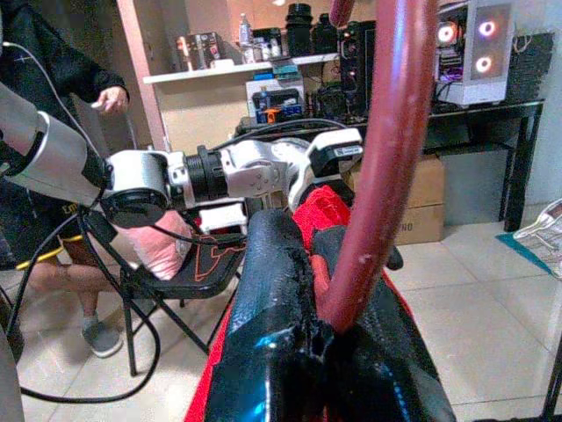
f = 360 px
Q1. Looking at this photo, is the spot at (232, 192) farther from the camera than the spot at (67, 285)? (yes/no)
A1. no

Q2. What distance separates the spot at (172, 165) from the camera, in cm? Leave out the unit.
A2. 39.5

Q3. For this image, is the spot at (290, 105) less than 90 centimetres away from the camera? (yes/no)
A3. no

